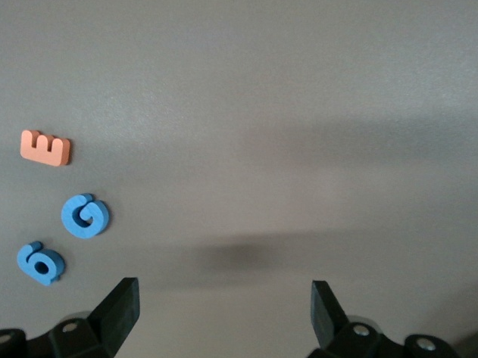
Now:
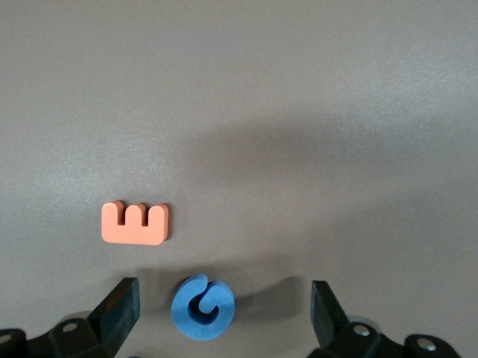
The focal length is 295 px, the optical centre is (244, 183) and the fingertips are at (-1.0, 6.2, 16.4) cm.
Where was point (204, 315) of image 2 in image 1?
[83, 221]
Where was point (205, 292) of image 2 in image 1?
[85, 205]
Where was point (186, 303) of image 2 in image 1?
[71, 210]
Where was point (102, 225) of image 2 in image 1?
[21, 145]
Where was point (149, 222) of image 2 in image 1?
[52, 149]
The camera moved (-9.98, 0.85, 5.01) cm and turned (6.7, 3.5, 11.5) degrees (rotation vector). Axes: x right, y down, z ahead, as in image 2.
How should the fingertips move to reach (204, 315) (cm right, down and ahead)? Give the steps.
Match in image 1: (83, 221)
Lens distortion: small
With the camera's turn undone = (83, 221) rotated by (-6.7, -3.5, -11.5) degrees = (69, 294)
Disparity in x = 69 - 204 = -135 px
Pixels from centre = 69 - 244 = -175 px
Depth = (focal length * move right - pixels from centre * move ahead) / disparity = (295 * (-9.98) - (-175) * 5.01) / (-135) = (-2944.1 - (-876.75)) / (-135) = -2067.35 / (-135) = 15.3 cm
Right of the camera = (x - centre x) * depth / focal length = (204 - 244) * 15.3 / 295 = -2.1 cm
Down from the camera = (y - centre y) * depth / focal length = (315 - 183) * 15.3 / 295 = 6.8 cm
From the fingertips = (right, down, depth) - fingertips = (-2.1, 6.8, 15.3) - (-1.0, 6.2, 16.4) = (-1.1, 0.6, -1.1) cm
Is that point where the fingertips would close? yes
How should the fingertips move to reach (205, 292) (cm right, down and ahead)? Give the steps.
Match in image 1: (85, 205)
Lens distortion: small
With the camera's turn undone = (85, 205) rotated by (-6.7, -3.5, -11.5) degrees = (69, 277)
Disparity in x = 69 - 205 = -136 px
Pixels from centre = 69 - 244 = -175 px
Depth = (focal length * move right - pixels from centre * move ahead) / disparity = (295 * (-9.98) - (-175) * 5.01) / (-136) = (-2944.1 - (-876.75)) / (-136) = -2067.35 / (-136) = 15.2 cm
Right of the camera = (x - centre x) * depth / focal length = (205 - 244) * 15.2 / 295 = -2.0 cm
Down from the camera = (y - centre y) * depth / focal length = (292 - 183) * 15.2 / 295 = 5.6 cm
From the fingertips = (right, down, depth) - fingertips = (-2.0, 5.6, 15.2) - (-1.0, 6.2, 16.4) = (-1.0, -0.6, -1.2) cm
Is that point where the fingertips would close? yes
